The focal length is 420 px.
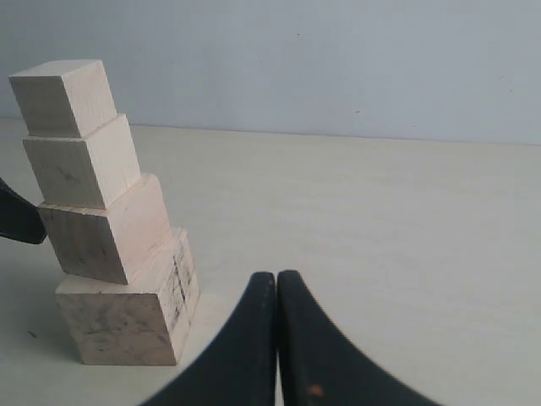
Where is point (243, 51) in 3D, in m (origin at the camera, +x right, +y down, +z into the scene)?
(-0.042, -0.219, 0.679)

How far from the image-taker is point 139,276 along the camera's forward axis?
310 mm

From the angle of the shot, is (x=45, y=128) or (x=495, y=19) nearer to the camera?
(x=45, y=128)

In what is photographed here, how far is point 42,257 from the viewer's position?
0.478 meters

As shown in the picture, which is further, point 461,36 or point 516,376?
point 461,36

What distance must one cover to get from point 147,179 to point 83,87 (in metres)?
0.085

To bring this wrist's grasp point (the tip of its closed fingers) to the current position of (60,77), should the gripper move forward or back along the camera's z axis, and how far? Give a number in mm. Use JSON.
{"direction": "forward", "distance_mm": 123}

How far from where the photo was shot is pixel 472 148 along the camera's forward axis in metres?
0.620

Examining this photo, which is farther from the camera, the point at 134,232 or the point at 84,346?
the point at 84,346

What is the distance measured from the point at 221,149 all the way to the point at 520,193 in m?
0.431

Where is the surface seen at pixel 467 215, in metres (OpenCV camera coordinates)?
(0.225, 0.033, 0.478)

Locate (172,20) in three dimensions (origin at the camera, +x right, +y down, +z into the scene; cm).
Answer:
(-15.9, -27.3, 69.1)

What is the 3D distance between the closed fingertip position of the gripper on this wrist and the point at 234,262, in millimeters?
325

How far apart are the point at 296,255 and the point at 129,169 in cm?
20.8

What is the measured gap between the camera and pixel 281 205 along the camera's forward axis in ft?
1.738

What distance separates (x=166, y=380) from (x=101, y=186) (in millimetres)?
161

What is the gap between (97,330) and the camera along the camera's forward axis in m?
0.321

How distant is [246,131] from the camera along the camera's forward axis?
753 millimetres

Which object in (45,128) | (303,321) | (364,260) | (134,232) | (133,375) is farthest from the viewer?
(364,260)

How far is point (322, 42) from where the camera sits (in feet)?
2.070

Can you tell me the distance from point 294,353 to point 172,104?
0.744 meters

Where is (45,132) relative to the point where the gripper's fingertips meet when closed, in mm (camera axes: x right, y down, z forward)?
(-142, -67, 144)

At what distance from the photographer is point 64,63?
27.1cm

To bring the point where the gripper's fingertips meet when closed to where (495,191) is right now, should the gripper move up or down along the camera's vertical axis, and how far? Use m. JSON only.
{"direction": "up", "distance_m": 0.027}

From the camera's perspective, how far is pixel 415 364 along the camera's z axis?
318 mm

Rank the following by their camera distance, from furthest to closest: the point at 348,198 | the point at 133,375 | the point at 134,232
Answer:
the point at 348,198
the point at 133,375
the point at 134,232

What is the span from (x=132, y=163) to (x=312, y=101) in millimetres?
433
